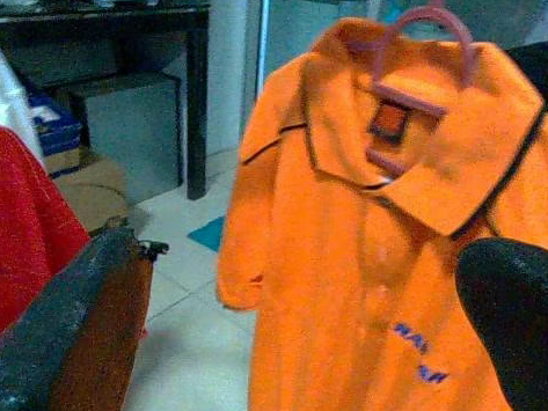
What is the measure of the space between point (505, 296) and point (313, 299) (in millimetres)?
387

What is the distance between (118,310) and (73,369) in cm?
1.9

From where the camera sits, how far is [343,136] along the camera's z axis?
1.226ft

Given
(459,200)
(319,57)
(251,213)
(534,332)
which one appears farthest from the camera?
(251,213)

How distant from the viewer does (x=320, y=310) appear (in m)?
0.460

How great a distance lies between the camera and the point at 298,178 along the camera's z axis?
1.406ft

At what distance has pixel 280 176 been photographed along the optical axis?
441mm

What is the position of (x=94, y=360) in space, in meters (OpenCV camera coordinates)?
(-0.028, 0.024, 0.071)

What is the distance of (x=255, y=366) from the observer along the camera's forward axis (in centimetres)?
55.1

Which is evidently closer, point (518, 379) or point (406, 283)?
point (518, 379)

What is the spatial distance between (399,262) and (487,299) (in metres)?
0.285

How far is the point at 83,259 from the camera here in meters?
0.082

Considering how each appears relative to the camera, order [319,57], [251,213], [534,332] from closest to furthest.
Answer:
[534,332], [319,57], [251,213]

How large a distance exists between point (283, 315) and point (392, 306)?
0.143 meters

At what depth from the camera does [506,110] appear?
279mm

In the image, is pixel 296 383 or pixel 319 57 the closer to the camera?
pixel 319 57

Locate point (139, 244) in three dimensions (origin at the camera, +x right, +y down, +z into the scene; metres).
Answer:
(-0.028, 0.008, 0.097)

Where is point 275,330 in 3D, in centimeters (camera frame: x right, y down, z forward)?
(0.1, 13.7, 51.1)

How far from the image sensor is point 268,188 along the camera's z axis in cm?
48.0

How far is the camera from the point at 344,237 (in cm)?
41.0

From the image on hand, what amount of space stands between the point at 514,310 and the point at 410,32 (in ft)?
0.995

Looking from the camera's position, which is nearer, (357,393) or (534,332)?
(534,332)

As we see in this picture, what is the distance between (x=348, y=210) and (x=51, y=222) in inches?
11.21
